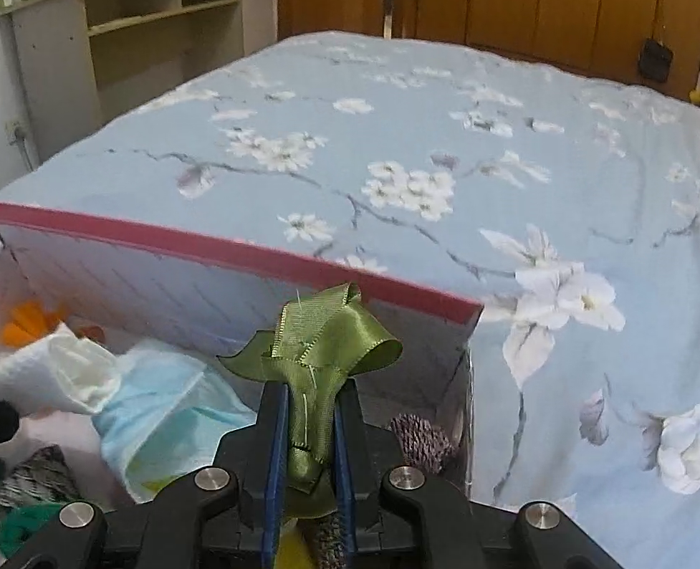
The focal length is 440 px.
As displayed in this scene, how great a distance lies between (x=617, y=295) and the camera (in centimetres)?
30.0

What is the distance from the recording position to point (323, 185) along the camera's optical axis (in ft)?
1.27

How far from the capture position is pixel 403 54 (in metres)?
0.96

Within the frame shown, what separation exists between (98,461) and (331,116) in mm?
483

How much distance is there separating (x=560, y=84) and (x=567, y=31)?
70.42 inches

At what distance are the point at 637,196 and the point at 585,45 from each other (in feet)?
8.02

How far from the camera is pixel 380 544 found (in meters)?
0.07

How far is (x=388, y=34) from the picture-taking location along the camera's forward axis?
2.79 m

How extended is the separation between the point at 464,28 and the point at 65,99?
232.1cm

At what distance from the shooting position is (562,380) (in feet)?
0.74

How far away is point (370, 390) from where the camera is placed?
0.22 meters

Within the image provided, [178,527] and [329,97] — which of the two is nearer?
[178,527]

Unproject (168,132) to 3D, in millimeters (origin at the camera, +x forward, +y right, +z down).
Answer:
(486, -220, -186)

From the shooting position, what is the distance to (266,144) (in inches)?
17.96

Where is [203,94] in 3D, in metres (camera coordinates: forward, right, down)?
(0.622, -0.226, -0.300)

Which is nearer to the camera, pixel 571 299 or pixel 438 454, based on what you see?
pixel 438 454

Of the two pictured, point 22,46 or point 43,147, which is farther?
point 43,147

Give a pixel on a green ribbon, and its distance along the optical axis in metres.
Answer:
[313,365], 0.121 metres
